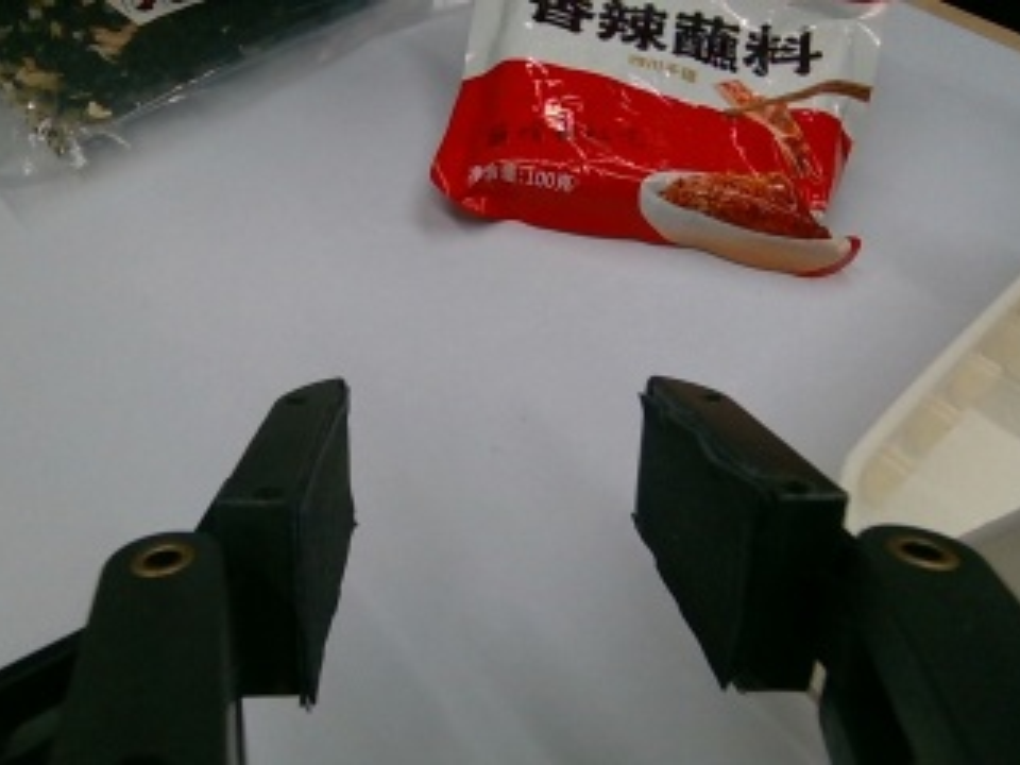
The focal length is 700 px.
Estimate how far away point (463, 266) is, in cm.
23.5
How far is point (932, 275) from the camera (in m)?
0.242
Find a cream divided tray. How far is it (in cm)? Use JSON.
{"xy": [980, 463], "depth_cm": 19.2}
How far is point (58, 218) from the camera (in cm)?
24.1
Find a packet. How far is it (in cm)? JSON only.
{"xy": [655, 119], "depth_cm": 25.0}
